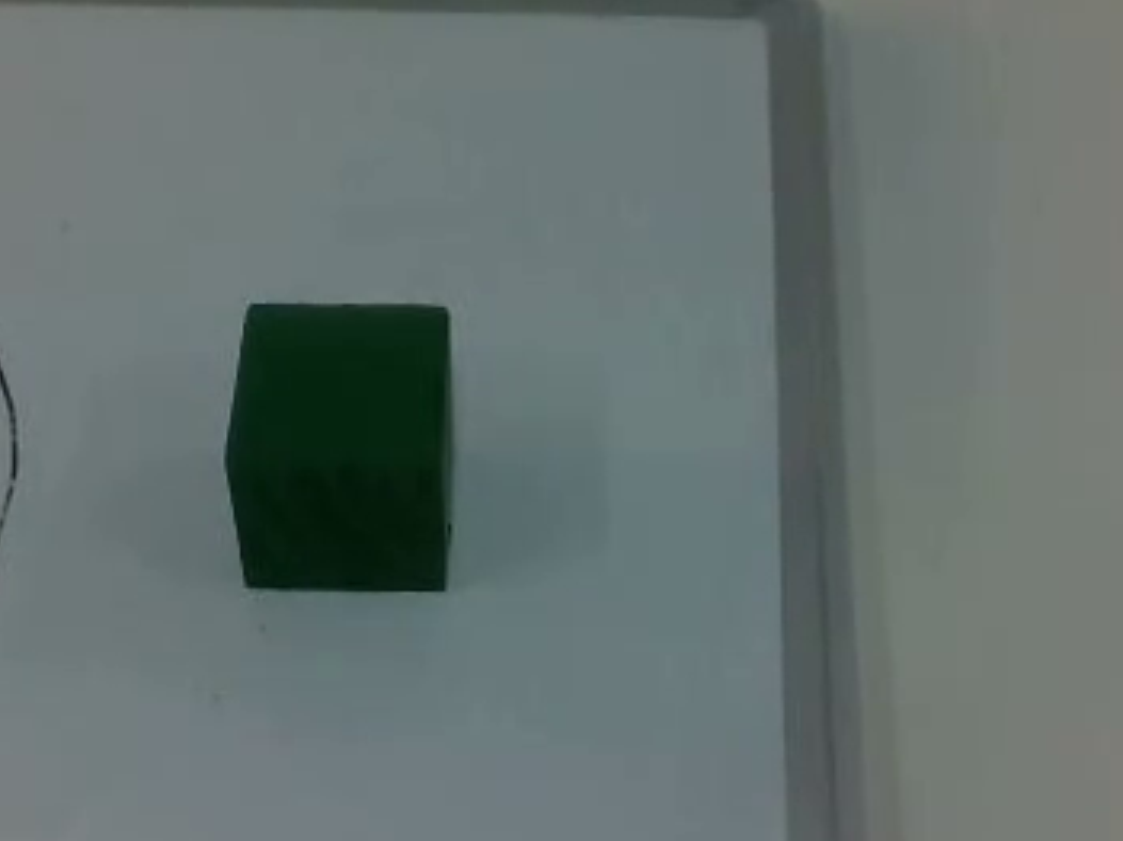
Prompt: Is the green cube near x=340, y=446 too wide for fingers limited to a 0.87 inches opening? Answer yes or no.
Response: yes

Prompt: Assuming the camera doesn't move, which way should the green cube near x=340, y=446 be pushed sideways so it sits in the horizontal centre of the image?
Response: right

